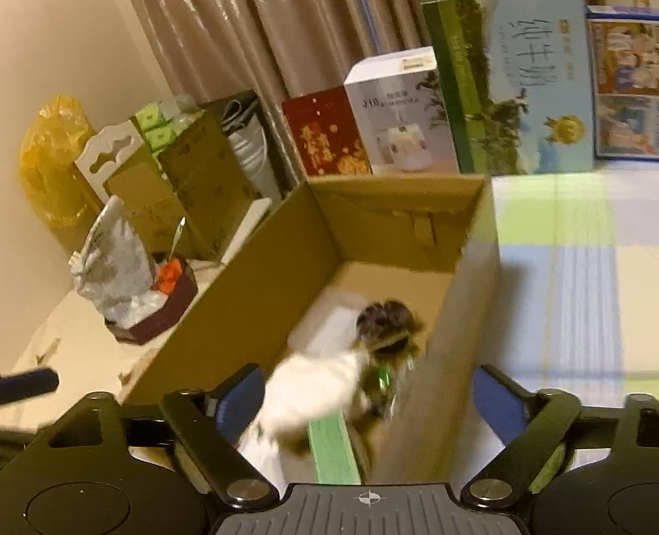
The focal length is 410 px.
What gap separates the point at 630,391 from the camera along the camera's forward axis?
0.270 metres

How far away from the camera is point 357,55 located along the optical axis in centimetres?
139.5

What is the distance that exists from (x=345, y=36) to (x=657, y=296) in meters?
1.378

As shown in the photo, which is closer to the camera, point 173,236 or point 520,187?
point 520,187

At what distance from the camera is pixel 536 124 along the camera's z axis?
479 mm

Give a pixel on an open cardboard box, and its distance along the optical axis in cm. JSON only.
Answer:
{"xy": [282, 266], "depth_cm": 44.3}

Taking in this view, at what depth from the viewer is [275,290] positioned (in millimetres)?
437

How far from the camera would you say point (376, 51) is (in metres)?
1.327

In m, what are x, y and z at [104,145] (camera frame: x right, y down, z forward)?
(-0.827, -0.439, 1.302)

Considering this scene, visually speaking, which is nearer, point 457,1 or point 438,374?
point 438,374

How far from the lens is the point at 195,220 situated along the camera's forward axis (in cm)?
119.2

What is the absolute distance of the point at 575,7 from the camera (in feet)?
1.143

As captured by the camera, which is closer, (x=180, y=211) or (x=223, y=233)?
(x=180, y=211)

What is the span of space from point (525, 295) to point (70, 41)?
192.4 centimetres

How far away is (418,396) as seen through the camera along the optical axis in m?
0.230

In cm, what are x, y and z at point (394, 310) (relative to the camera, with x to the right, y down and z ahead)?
(6.2, 4.2, 39.4)

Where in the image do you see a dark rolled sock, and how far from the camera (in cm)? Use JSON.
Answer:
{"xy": [389, 326], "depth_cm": 38.4}

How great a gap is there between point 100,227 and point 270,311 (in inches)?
32.91

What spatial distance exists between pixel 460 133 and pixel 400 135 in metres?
0.086

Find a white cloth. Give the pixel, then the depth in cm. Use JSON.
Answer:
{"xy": [315, 381], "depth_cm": 33.7}
